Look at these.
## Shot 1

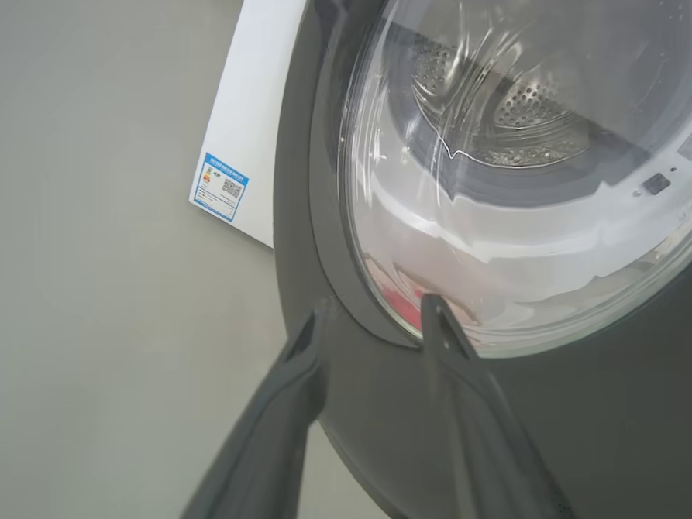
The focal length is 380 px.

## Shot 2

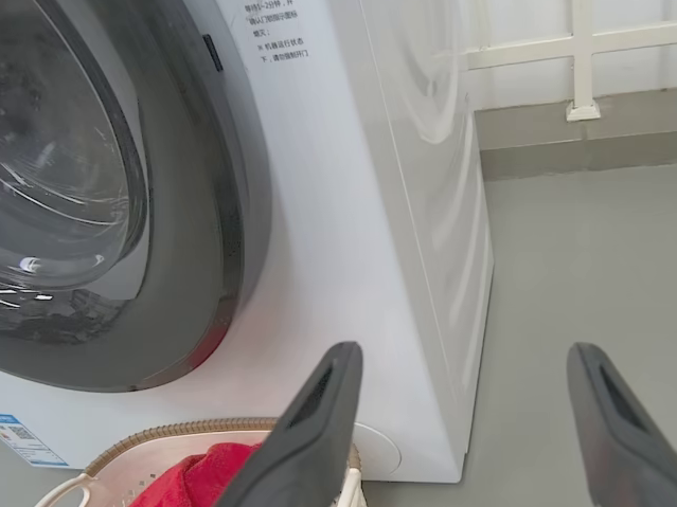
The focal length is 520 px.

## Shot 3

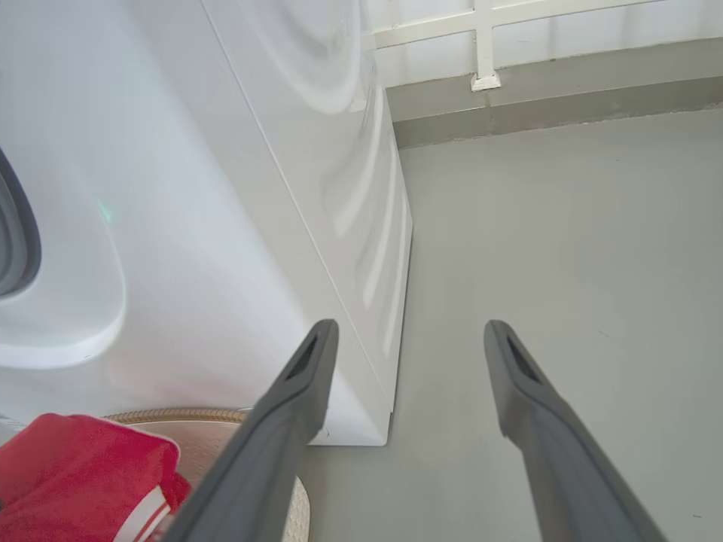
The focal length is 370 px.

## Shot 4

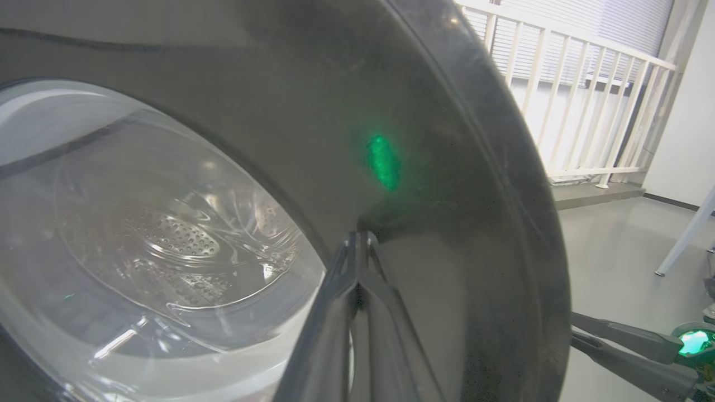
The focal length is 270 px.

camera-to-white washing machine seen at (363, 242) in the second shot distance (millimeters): 411
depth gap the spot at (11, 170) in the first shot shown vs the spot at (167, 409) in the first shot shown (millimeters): 79
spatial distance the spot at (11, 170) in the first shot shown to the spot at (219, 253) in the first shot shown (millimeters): 327
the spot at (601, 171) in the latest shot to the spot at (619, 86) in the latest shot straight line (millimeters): 533
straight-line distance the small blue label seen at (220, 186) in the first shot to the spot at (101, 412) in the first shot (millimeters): 372
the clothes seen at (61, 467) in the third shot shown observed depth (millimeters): 286
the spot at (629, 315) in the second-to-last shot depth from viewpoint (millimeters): 511
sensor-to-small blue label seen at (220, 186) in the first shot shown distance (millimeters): 658
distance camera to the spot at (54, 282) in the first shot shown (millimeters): 551
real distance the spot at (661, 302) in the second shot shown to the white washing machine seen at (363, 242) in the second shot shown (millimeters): 598
